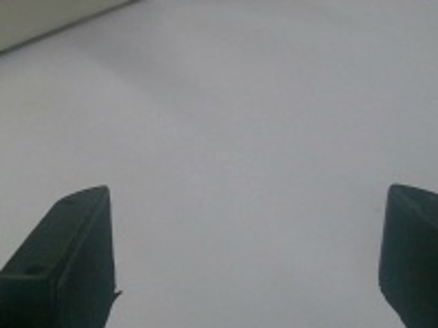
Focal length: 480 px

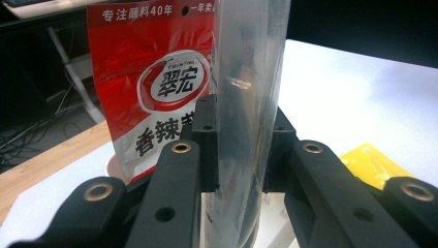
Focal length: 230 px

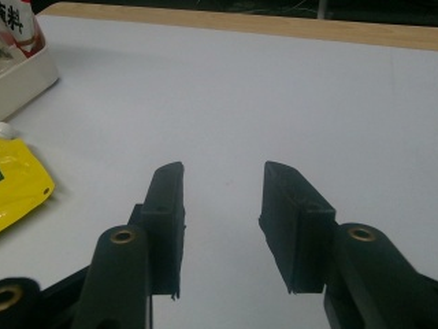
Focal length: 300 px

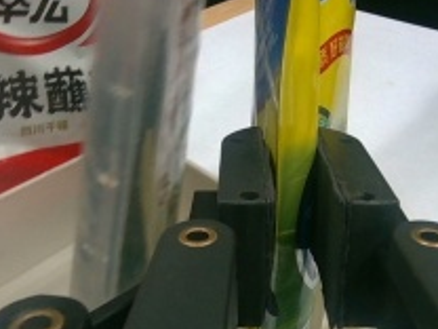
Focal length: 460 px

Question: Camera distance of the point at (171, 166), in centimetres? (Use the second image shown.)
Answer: 6.7 cm.

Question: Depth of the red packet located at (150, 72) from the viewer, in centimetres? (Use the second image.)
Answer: 18.8 cm.

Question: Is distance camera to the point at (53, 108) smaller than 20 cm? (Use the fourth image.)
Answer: No.

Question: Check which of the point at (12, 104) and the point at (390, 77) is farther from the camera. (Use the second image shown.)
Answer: The point at (12, 104).

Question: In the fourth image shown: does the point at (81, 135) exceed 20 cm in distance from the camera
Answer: Yes.

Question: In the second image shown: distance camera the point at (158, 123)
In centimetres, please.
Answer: 22.6 cm.

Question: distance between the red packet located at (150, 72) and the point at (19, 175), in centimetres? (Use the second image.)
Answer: 34.8 cm.

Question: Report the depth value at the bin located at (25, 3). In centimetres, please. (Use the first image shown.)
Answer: 36.8 cm.

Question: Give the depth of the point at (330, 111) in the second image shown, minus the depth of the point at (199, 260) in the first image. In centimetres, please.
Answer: 15.5 cm.

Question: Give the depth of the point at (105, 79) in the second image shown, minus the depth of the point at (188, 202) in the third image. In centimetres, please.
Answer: -9.7 cm.

